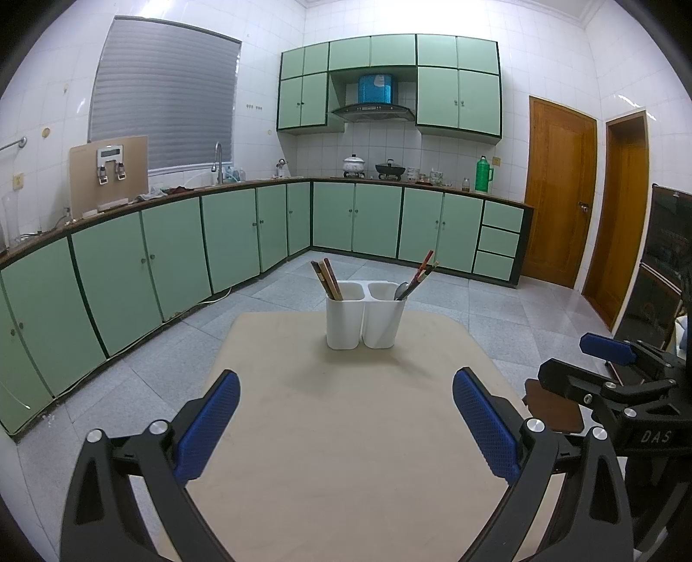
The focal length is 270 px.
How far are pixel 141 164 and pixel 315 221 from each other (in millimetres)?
1836

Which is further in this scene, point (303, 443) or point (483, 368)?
point (483, 368)

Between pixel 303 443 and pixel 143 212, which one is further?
pixel 143 212

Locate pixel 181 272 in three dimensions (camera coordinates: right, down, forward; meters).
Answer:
(-1.006, -0.135, 1.397)

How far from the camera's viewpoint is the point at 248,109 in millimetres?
2044

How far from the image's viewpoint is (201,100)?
154.2 centimetres

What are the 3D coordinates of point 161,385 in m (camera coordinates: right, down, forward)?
(-0.867, 0.428, 0.966)

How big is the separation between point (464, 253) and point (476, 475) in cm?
220.3

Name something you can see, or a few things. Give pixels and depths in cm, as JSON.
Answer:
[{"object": "beige table", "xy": [346, 432], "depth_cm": 35.3}, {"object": "white two-compartment utensil holder", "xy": [366, 317], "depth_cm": 50.2}]

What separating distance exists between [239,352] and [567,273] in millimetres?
3248

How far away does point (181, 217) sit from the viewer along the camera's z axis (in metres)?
1.296

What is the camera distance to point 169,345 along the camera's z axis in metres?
1.237

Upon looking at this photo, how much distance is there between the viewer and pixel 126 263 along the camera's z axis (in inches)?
40.33

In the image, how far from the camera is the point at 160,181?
1.509 meters

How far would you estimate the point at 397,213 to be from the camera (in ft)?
7.578

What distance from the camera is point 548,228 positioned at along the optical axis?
7.096 ft

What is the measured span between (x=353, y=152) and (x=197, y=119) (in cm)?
173.6

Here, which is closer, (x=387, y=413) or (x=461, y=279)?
(x=387, y=413)
